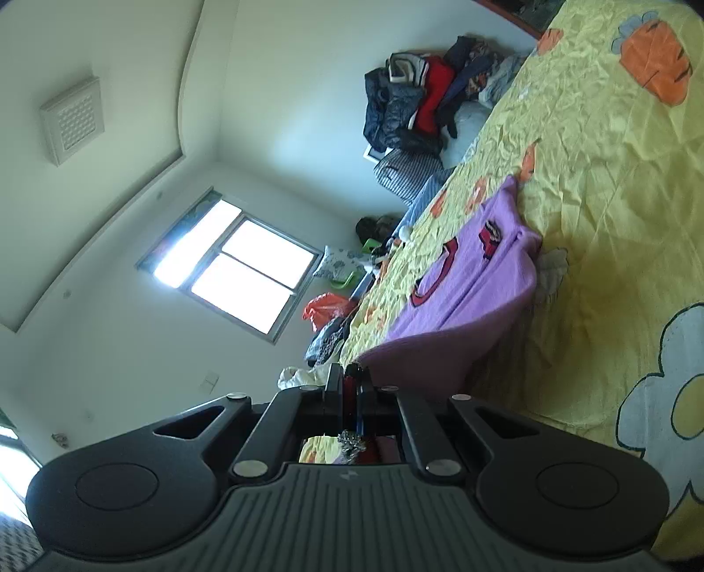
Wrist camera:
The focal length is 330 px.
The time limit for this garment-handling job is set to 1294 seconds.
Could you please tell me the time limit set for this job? 1294 seconds
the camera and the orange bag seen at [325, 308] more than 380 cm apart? No
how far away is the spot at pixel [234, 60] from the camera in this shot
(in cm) 243
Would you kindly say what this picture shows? It shows a black gripper in front of a purple garment on a patterned yellow bedspread, in a room with a bright window and piled clothes.
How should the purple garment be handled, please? Grip a fold of the fabric gently and lift it slowly so it doesn't snag.
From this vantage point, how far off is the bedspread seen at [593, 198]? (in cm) 22
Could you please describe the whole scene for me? A tilted view shows a room with pale walls, a bright window and a yellow bedspread patterned with flowers and orange shapes. A purple garment with dark red trim lies on the bedspread, with piles of clothes and a red plastic bag further back. The black gripper fills the bottom of the view.
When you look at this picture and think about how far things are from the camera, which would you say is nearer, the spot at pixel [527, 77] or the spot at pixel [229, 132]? spot at pixel [527, 77]
